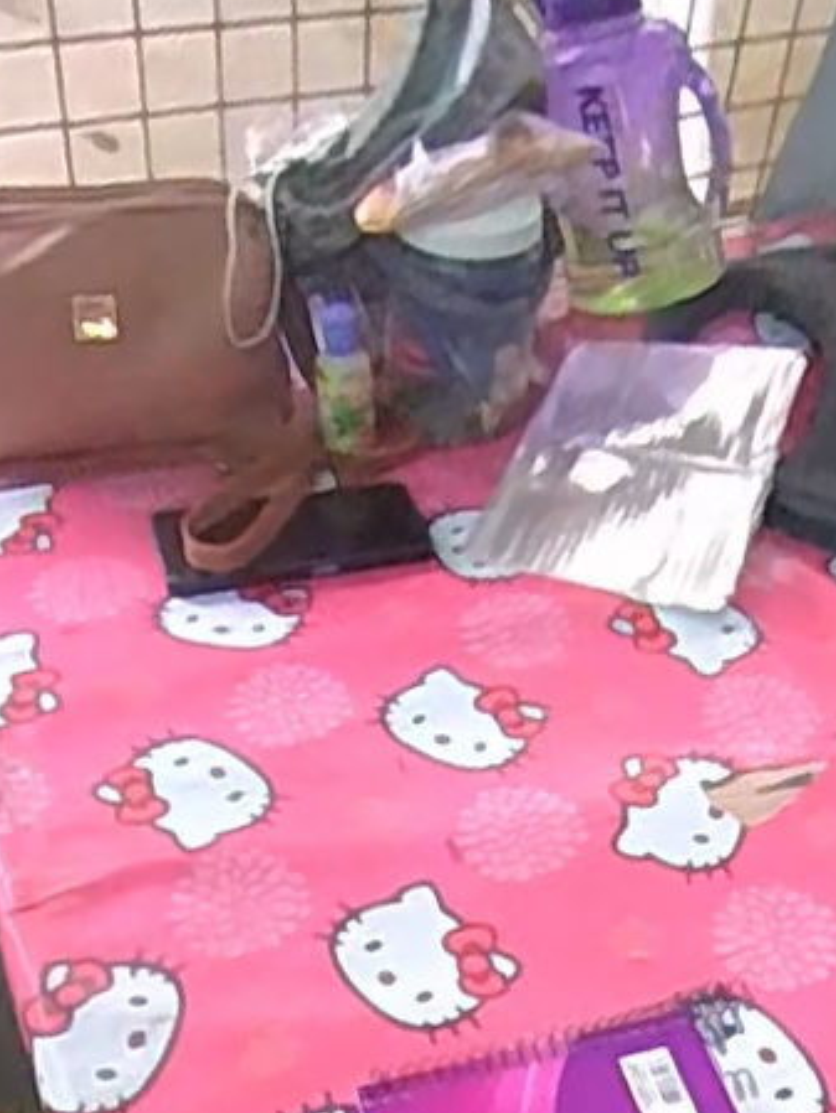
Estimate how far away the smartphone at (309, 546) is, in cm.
93.7
